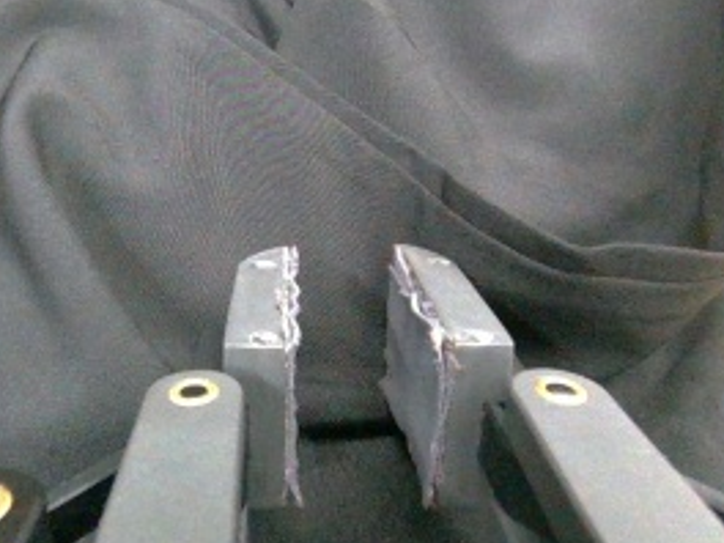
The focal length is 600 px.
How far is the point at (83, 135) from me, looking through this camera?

around 6.4 inches

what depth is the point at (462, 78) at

around 7.1 inches

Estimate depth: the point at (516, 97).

around 6.9 inches

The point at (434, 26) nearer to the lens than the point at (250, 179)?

no

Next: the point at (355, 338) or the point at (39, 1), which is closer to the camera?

the point at (355, 338)

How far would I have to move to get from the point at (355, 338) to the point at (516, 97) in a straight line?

around 3.6 inches

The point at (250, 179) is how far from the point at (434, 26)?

around 3.0 inches

